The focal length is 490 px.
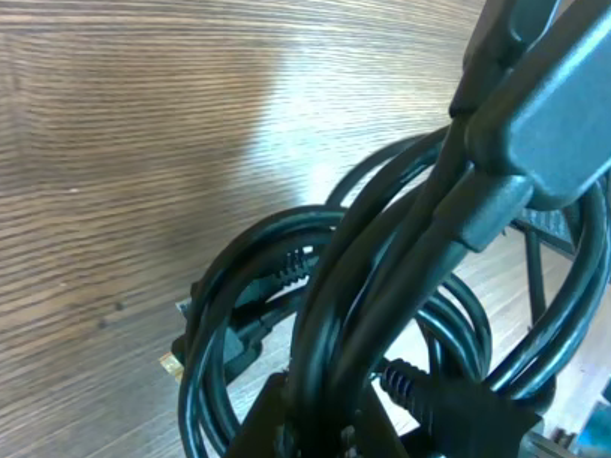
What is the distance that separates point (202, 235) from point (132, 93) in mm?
63

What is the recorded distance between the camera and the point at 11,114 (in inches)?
6.11

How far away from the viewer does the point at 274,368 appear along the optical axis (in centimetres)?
24.1

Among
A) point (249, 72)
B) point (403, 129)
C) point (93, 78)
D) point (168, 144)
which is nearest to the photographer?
point (93, 78)

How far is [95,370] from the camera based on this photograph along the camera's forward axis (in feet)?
0.585

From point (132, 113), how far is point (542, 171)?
153 mm

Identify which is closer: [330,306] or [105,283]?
[330,306]

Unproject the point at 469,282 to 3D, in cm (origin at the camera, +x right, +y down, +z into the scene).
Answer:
(13.2, 4.3, 38.7)

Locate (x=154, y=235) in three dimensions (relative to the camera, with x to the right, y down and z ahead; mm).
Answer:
(-59, 3, 192)

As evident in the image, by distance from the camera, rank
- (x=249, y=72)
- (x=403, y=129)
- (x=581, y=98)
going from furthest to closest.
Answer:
(x=403, y=129), (x=249, y=72), (x=581, y=98)

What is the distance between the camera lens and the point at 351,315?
0.088 m

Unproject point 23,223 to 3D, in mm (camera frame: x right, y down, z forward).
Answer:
(-91, -2, 159)

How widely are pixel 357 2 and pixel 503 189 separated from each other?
230 millimetres

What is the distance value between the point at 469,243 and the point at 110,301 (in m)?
0.146

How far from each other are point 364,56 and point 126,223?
0.168 m

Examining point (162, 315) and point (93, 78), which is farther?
point (162, 315)

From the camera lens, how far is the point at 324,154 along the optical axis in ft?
0.845

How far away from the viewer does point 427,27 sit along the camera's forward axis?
32.3 cm

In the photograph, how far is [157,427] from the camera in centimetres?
19.7

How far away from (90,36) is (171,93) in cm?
3.5

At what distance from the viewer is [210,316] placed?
0.149 metres

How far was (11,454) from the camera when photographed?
160mm

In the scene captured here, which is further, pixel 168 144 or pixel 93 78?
pixel 168 144
